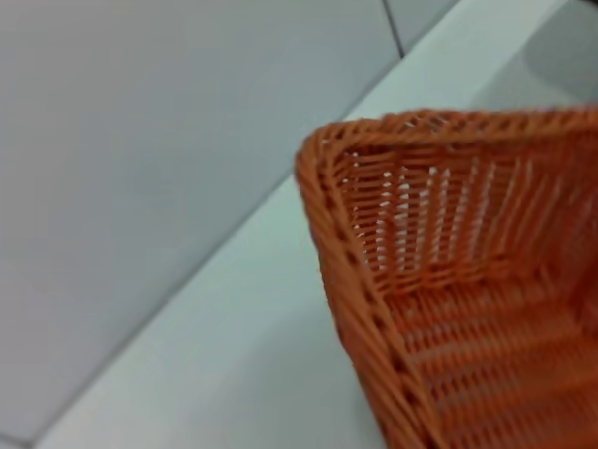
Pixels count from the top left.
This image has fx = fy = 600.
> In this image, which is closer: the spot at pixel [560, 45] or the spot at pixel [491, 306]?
The spot at pixel [491, 306].
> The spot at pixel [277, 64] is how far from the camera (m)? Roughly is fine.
About 0.40 m.
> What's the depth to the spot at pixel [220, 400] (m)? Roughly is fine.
About 0.39 m.
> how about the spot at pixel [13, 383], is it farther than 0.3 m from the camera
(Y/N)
Y.
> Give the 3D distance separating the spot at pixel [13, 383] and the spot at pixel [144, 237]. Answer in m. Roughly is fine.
About 0.13 m.
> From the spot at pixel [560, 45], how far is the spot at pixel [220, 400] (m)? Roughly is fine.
About 0.33 m.
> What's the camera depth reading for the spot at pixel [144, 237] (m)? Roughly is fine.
About 0.40 m.
